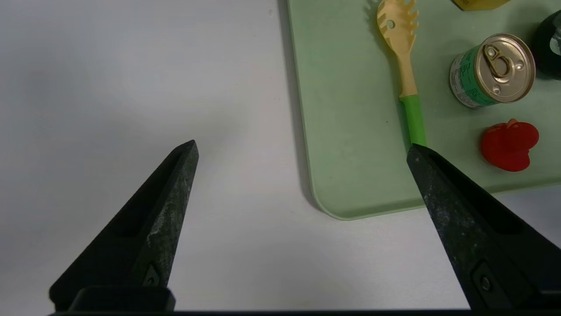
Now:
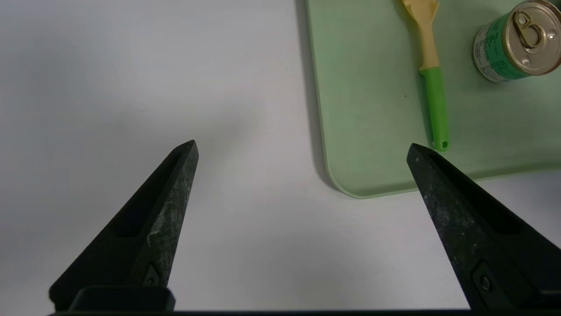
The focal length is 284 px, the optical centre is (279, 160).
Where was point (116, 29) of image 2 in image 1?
[114, 63]
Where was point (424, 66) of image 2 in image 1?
[403, 94]
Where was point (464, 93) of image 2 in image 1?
[442, 118]
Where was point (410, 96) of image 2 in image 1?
[390, 121]
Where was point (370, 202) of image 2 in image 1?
[354, 223]
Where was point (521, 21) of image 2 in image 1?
[491, 53]
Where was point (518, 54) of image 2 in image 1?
[489, 83]
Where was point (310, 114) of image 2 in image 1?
[296, 140]
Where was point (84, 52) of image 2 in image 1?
[83, 84]
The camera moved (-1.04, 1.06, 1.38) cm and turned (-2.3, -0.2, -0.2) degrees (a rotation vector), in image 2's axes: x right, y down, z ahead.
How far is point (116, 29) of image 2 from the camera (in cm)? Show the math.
Same point in image 1: (114, 63)
Lens distortion: small
Corrected for the turn = (114, 63) rotated by (2.3, 0.2, 0.2) degrees = (113, 50)
Disparity in y = 50 - 29 = 21 px
Pixels from centre = 50 - 160 = -110 px
Depth = (focal length × move down - pixels from centre × move ahead) / disparity = (284 × 1.06 - (-110) × 1.38) / 21 = (301.04 - (-151.8)) / 21 = 452.84 / 21 = 21.6 cm
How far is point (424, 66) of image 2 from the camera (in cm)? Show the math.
Same point in image 1: (403, 94)
Lens distortion: small
Corrected for the turn = (403, 94) rotated by (2.3, 0.2, 0.2) degrees = (406, 82)
Disparity in x = 406 - 424 = -18 px
Pixels from centre = 406 - 279 = 127 px
Depth = (focal length × move right - pixels from centre × move ahead) / disparity = (284 × (-1.04) - 127 × 1.38) / (-18) = (-295.36 - 175.26) / (-18) = -470.62 / (-18) = 26.1 cm
